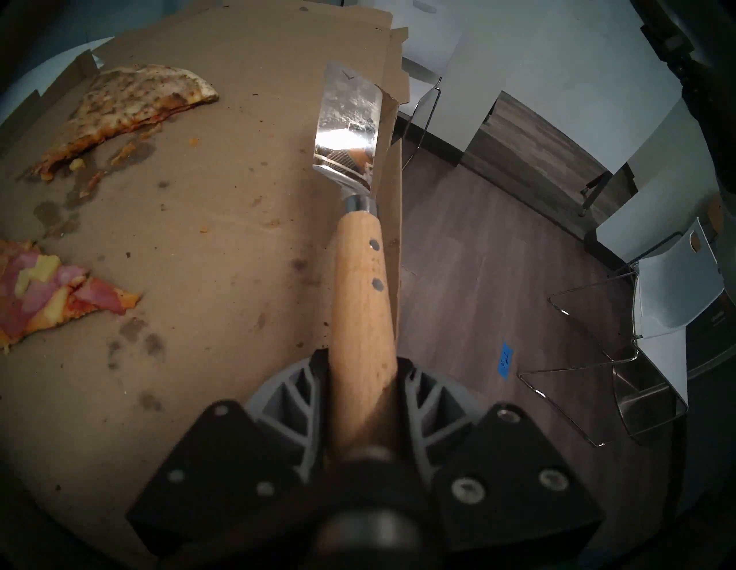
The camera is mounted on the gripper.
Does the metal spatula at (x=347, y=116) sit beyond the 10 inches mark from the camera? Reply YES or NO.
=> NO
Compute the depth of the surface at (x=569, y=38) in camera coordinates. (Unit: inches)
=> 47.8
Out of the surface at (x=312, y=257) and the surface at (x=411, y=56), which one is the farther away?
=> surface at (x=411, y=56)
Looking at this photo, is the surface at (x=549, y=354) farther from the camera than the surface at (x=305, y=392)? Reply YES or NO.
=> YES
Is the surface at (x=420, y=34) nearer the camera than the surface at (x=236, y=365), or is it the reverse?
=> surface at (x=236, y=365)
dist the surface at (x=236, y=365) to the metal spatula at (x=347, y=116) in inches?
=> 7.2
